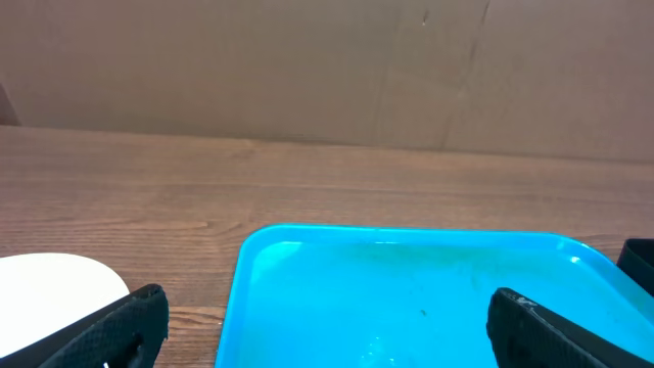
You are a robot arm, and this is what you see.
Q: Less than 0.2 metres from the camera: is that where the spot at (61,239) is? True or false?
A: false
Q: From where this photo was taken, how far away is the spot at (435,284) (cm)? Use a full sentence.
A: Relative to the camera, the spot at (435,284) sits at a depth of 33.2 centimetres.
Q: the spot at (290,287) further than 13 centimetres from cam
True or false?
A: true
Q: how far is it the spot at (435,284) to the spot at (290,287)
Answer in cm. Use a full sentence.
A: The distance of the spot at (435,284) from the spot at (290,287) is about 14.5 centimetres.
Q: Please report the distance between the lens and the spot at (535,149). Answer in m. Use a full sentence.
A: The range from the camera to the spot at (535,149) is 0.676 metres.
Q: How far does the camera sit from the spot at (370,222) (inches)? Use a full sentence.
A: The distance between the lens and the spot at (370,222) is 16.6 inches.
